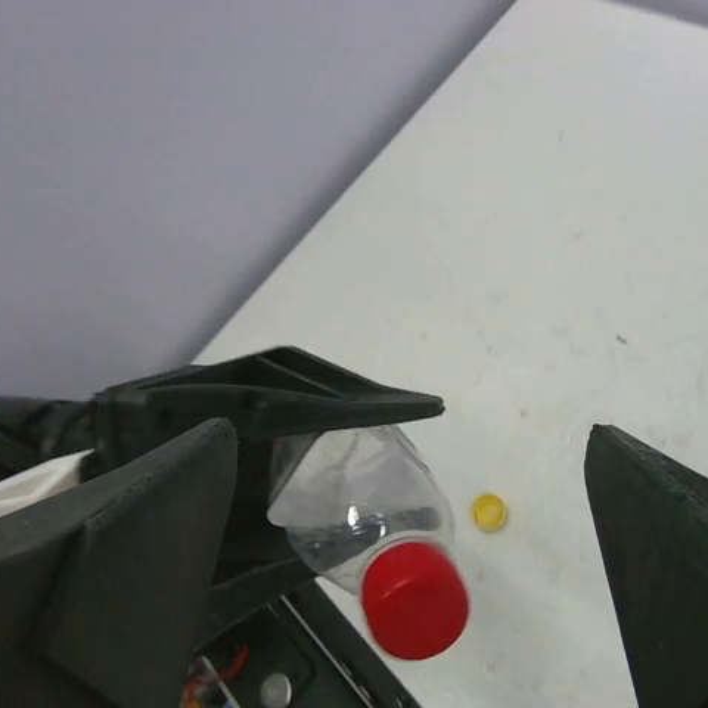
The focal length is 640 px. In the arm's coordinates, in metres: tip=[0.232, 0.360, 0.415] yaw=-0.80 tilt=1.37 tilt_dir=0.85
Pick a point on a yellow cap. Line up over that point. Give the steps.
Yellow cap: at (488, 509)
Going straight down, the gripper lands at: (615, 607)
Error right in the picture ≈ -0.095 m
Error up in the picture ≈ 0.083 m
Picture right, in the arm's axes = (cos(yaw), sin(yaw)) = (cos(-0.80), sin(-0.80)) = (0.697, -0.717)
Picture up, in the arm's axes = (-sin(yaw), cos(yaw)) = (0.717, 0.697)
Move = error right × picture right + error up × picture up = -0.095 × (0.697, -0.717) + 0.083 × (0.717, 0.697) = (-0.007, 0.126) m
Target = tip + move = (0.232, 0.360) + (-0.007, 0.126) = (0.225, 0.486) m
Distance to move = √((-0.007)² + 0.126²) = 0.126 m
Lined up already (within 0.02 m)? 0.126 ≥ 0.02, so no
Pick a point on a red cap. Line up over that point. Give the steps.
Red cap: at (415, 601)
Going straight down, the gripper lands at: (615, 607)
Error right in the picture ≈ -0.018 m
Error up in the picture ≈ -0.031 m
Picture right, in the arm's axes = (cos(yaw), sin(yaw)) = (cos(-0.80), sin(-0.80)) = (0.697, -0.717)
Picture up, in the arm's axes = (-sin(yaw), cos(yaw)) = (0.717, 0.697)
Move = error right × picture right + error up × picture up = -0.018 × (0.697, -0.717) + (-0.031) × (0.717, 0.697) = (-0.035, -0.009) m
Target = tip + move = (0.232, 0.360) + (-0.035, -0.009) = (0.197, 0.351) m
Distance to move = √((-0.035)² + (-0.009)²) = 0.036 m
Lined up already (within 0.02 m)? 0.036 ≥ 0.02, so no
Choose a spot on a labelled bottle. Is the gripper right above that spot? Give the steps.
Labelled bottle: at (359, 502)
Going straight down, the gripper lands at: (615, 607)
Error right in the picture ≈ -0.047 m
Error up in the picture ≈ 0.004 m
Picture right, in the arm's axes = (cos(yaw), sin(yaw)) = (cos(-0.80), sin(-0.80)) = (0.697, -0.717)
Picture up, in the arm's axes = (-sin(yaw), cos(yaw)) = (0.717, 0.697)
Move = error right × picture right + error up × picture up = -0.047 × (0.697, -0.717) + 0.004 × (0.717, 0.697) = (-0.030, 0.036) m
Target = tip + move = (0.232, 0.360) + (-0.030, 0.036) = (0.202, 0.396) m
Distance to move = √((-0.030)² + 0.036²) = 0.047 m
Lined up (within 0.02 m)? 0.047 ≥ 0.02, so no
